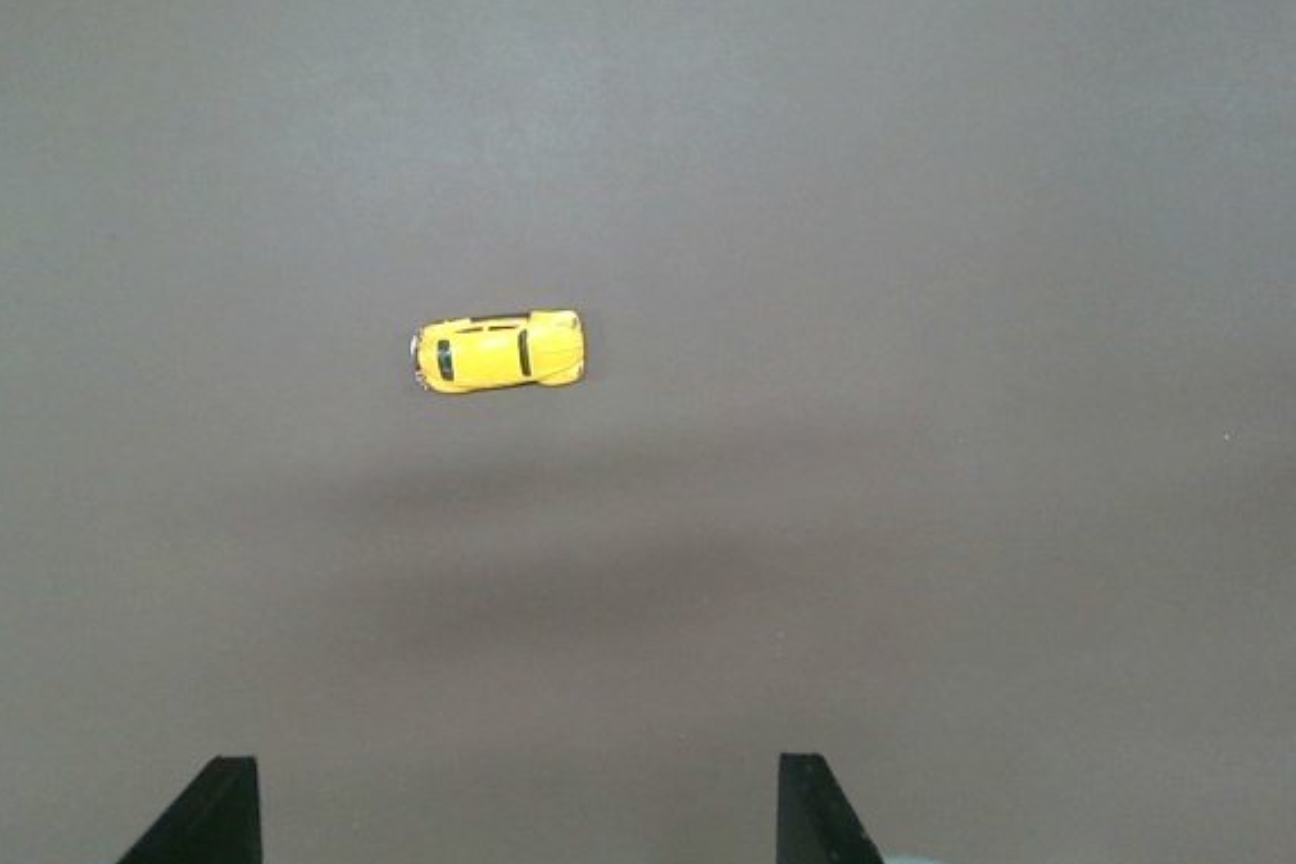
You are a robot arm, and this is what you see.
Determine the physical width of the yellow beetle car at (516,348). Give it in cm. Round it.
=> The yellow beetle car at (516,348): about 4 cm.
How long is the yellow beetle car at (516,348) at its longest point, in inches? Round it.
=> Around 4 in long.
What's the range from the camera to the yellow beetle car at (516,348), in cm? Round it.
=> It's roughly 55 cm from the lens.
